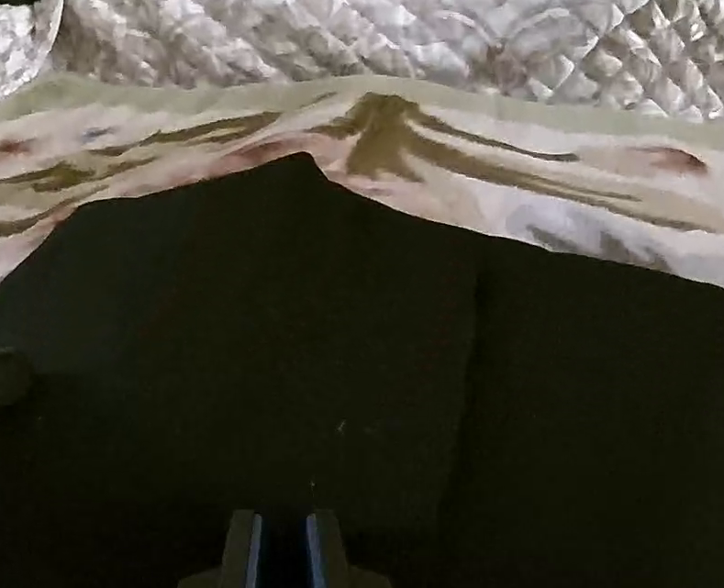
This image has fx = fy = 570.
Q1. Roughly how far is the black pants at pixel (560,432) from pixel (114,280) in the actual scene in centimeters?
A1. 16.3

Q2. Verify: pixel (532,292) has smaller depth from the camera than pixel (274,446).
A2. No.

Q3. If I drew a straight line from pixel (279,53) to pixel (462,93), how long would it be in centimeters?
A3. 18.3

